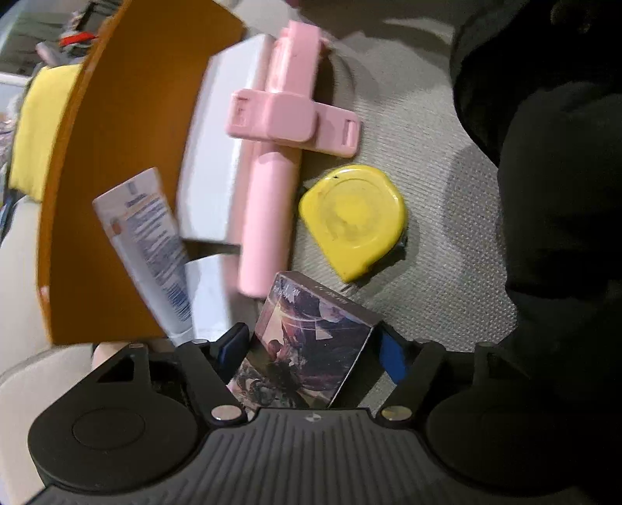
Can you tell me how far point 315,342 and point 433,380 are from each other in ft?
0.199

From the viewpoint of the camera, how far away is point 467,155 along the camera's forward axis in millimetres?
124

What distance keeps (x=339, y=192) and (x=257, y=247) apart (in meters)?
0.052

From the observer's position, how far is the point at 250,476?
42 mm

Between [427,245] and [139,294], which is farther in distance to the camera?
[139,294]

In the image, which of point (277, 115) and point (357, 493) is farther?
point (277, 115)

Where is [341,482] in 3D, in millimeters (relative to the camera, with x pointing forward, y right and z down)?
(41, 5, 39)

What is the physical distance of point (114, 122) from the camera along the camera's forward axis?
131 mm

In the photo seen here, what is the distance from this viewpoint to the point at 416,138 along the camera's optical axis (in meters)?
0.139

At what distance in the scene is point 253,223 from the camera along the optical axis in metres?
0.155

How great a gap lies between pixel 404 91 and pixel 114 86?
6.89 inches

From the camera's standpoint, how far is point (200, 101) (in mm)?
180

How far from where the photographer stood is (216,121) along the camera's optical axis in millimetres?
173

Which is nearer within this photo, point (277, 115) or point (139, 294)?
point (277, 115)

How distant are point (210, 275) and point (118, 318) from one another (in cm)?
6.8

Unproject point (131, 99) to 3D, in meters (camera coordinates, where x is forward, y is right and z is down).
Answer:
(0.136, -0.113, -0.102)

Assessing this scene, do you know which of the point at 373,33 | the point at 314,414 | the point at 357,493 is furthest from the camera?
the point at 373,33

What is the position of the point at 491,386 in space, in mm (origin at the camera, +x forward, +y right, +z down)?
(62, 48, 33)

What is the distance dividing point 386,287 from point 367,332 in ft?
0.133

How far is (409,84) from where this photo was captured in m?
0.139

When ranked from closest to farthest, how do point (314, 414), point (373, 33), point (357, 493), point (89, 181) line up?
point (357, 493)
point (314, 414)
point (89, 181)
point (373, 33)

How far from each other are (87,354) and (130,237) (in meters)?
0.324

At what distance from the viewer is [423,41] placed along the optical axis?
13.2 cm
